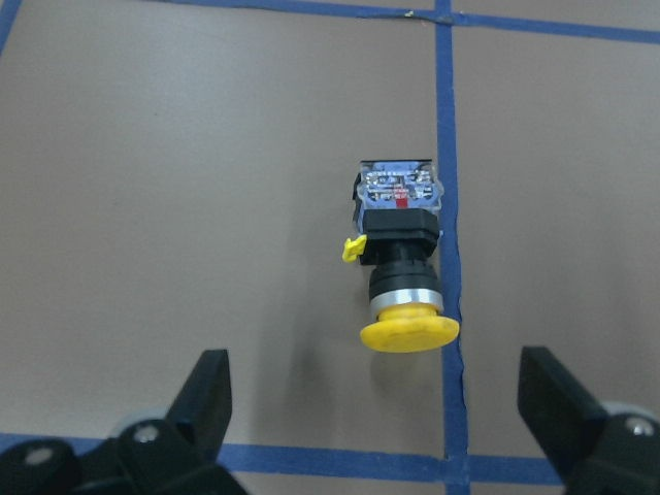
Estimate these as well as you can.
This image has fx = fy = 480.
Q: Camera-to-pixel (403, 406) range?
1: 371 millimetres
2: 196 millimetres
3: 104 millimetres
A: 2
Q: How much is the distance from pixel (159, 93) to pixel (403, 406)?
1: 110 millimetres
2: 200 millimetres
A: 2
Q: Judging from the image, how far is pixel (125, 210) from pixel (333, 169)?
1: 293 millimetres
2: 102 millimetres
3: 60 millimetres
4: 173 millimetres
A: 2
